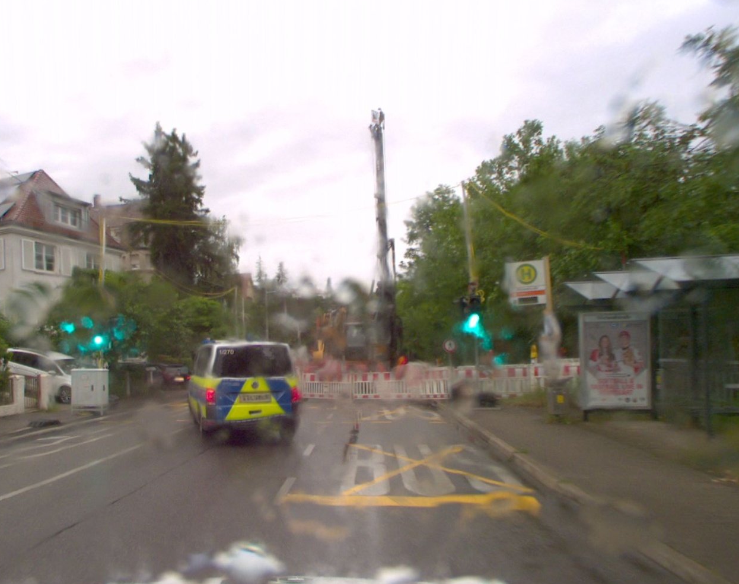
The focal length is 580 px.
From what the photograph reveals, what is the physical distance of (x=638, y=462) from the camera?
7944 millimetres

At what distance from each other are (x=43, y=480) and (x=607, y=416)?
11.0 meters

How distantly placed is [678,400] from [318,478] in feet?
23.2

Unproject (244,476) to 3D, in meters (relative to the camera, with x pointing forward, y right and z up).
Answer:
(7.42, -1.71, -2.47)

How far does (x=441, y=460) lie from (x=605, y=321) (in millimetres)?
5738

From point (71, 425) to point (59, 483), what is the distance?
7177mm

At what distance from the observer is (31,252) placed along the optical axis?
2757cm

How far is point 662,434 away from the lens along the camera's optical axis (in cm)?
1028

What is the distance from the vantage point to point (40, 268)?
31.1 metres

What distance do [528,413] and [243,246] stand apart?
4763 centimetres

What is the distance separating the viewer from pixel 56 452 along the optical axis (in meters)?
8.89

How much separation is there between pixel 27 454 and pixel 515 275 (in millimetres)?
10216

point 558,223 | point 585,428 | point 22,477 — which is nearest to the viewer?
point 22,477

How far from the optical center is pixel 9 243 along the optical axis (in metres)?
26.5

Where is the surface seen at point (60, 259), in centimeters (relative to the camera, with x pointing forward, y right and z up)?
(2964, -1720, 188)

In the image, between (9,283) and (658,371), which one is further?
(9,283)

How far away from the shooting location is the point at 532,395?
16.3 metres

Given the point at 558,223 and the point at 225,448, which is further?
the point at 558,223

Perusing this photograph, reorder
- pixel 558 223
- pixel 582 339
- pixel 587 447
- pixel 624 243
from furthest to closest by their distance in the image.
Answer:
pixel 558 223, pixel 624 243, pixel 582 339, pixel 587 447

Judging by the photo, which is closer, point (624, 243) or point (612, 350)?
point (612, 350)

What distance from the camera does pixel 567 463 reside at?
7.97 metres

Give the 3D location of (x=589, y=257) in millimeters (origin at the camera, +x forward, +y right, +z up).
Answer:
(16337, 5405, 758)

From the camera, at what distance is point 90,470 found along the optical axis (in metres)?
7.42
